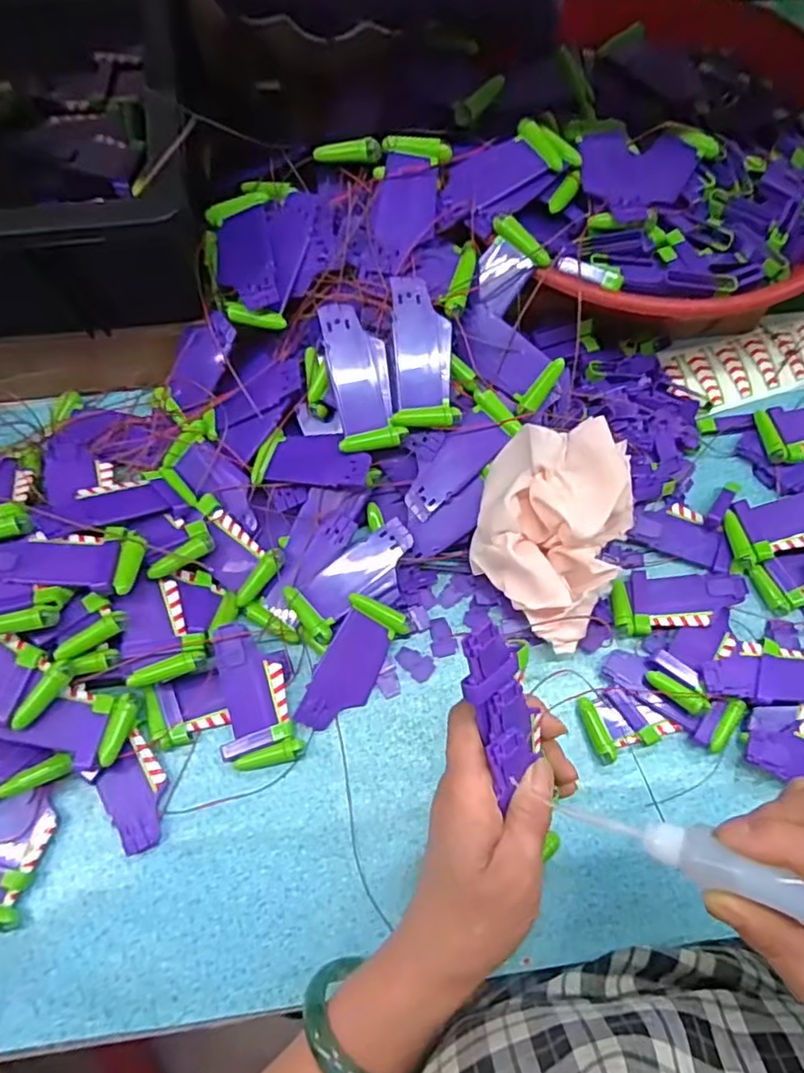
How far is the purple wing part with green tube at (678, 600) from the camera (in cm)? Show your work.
Opposite edges: (609, 599), (744, 599)
Actual span: about 9.1 cm
Apparent span = 744 - 609 = 135 px
Focal length: about 600 px
Depth = focal length * actual span / apparent span = 600 * 9.1 / 135 = 40.4 cm
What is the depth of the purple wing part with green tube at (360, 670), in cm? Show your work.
Opposite edges: (380, 601), (316, 731)
Actual span: about 9.3 cm
Apparent span = sqrt((380 - 316)^2 + (731 - 601)^2) = 145 px
Depth = focal length * actual span / apparent span = 600 * 9.3 / 145 = 38.5 cm
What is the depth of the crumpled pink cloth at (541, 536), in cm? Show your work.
Opposite edges: (602, 417), (539, 638)
Actual span: about 14.4 cm
Apparent span = sqrt((602 - 539)^2 + (638 - 417)^2) = 230 px
Depth = focal length * actual span / apparent span = 600 * 14.4 / 230 = 37.6 cm
